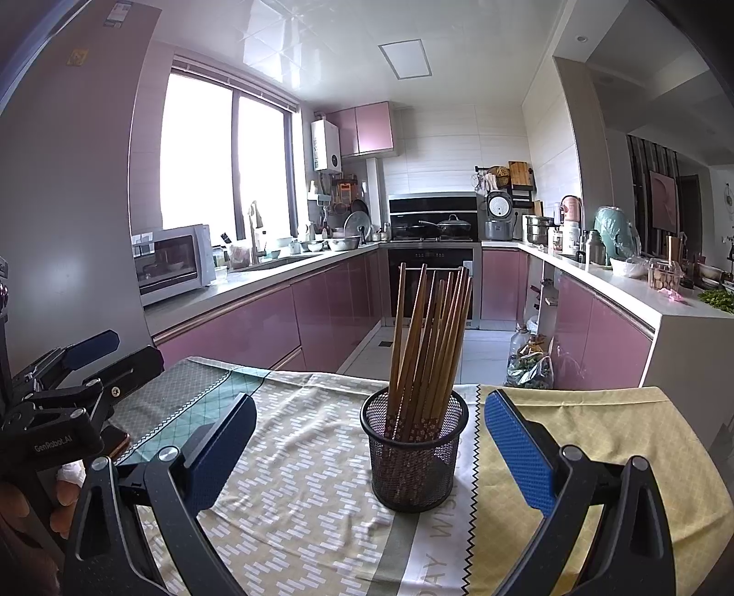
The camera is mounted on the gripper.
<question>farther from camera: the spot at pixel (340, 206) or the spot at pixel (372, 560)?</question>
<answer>spot at pixel (340, 206)</answer>
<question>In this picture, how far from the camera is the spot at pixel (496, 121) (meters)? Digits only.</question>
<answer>2.15</answer>
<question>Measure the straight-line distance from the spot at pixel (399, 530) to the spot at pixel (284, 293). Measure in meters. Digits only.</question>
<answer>1.12</answer>
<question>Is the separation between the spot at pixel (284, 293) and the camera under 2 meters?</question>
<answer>Yes</answer>
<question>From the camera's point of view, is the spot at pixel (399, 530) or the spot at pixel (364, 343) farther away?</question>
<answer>spot at pixel (364, 343)</answer>
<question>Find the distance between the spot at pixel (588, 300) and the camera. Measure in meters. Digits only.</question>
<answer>0.79</answer>
